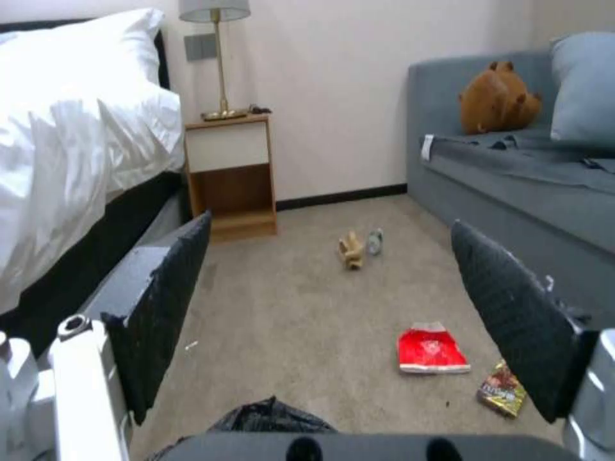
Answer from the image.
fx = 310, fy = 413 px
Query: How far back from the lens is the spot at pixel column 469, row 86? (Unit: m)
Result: That's 1.460 m.
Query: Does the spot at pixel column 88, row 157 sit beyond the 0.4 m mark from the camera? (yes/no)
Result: Yes
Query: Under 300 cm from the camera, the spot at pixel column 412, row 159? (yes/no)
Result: Yes
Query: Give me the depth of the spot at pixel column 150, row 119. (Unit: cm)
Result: Close to 108.1 cm.
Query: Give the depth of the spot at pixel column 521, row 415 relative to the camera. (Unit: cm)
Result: Roughly 65.1 cm.
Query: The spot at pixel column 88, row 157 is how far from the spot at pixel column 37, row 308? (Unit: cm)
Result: Approximately 25.9 cm.
